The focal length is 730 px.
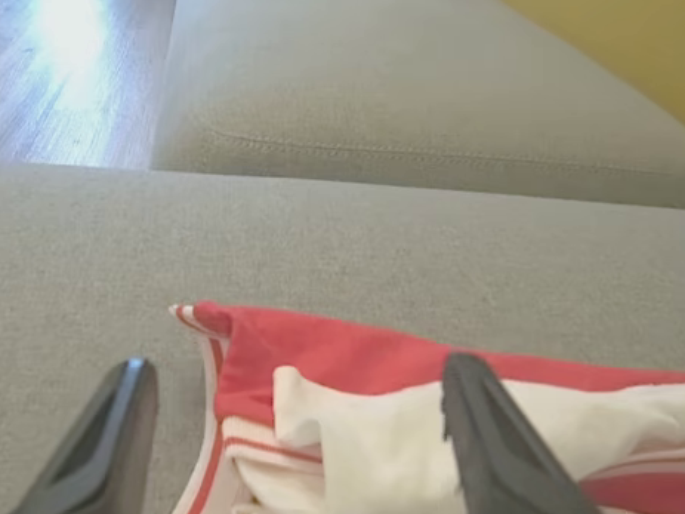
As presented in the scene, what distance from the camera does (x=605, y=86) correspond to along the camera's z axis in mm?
858

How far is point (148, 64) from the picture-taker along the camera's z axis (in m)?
1.950

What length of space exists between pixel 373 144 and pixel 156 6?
211.4cm

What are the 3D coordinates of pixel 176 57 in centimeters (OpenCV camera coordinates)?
(-19.7, -23.6, 86.5)

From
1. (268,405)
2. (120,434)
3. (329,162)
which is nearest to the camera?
(120,434)

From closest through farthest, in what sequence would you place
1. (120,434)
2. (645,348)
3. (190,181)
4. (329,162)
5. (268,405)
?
1. (120,434)
2. (268,405)
3. (645,348)
4. (190,181)
5. (329,162)

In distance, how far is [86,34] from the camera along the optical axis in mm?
2095

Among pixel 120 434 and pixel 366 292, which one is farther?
pixel 366 292

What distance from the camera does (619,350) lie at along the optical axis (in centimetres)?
32.5

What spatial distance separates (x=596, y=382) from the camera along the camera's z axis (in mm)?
275

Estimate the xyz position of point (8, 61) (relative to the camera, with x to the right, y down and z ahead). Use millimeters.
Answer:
(-840, -491, 1797)

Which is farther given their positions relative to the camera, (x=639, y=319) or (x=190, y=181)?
(x=190, y=181)

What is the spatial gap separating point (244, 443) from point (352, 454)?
3.3cm

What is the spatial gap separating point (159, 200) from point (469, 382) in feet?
1.131

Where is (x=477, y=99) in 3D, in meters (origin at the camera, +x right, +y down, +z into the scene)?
(0.129, -0.152, 0.728)

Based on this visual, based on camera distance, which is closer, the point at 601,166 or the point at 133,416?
the point at 133,416

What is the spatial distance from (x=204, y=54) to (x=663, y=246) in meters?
0.543

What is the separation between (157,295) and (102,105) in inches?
56.80

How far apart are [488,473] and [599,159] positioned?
670 mm

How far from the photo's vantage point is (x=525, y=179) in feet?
2.228

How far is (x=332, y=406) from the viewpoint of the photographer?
0.208 meters

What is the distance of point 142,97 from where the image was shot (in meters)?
1.734

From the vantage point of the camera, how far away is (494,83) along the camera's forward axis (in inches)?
30.31
